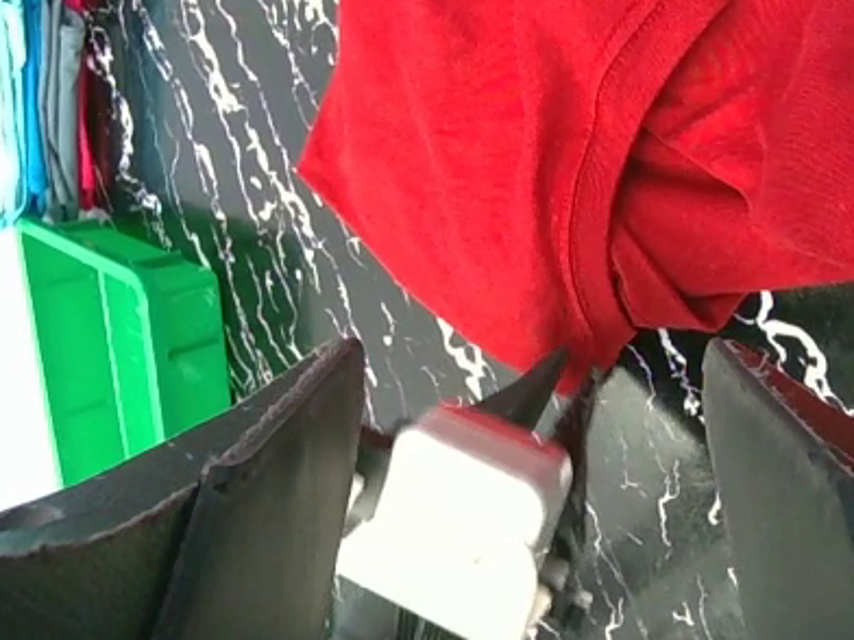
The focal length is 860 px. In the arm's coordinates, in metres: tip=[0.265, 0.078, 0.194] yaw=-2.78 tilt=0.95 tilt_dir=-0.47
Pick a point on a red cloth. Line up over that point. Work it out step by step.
Red cloth: at (665, 75)
Spot straight below the gripper: (851, 239)
Error right in the picture ≈ -0.079 m
Error up in the picture ≈ 0.045 m
Picture right, in the arm's axes = (cos(yaw), sin(yaw)) = (cos(-2.78), sin(-2.78)) = (-0.935, -0.354)
Picture up, in the arm's axes = (-sin(yaw), cos(yaw)) = (0.354, -0.935)
Move = error right × picture right + error up × picture up = -0.079 × (-0.935, -0.354) + 0.045 × (0.354, -0.935) = (0.090, -0.014) m
Goal = tip + move = (0.265, 0.078) + (0.090, -0.014) = (0.355, 0.064) m
Distance to move = √(0.090² + (-0.014)²) = 0.091 m
Lined up before the move (within 0.02 m)? 0.091 ≥ 0.02, so no
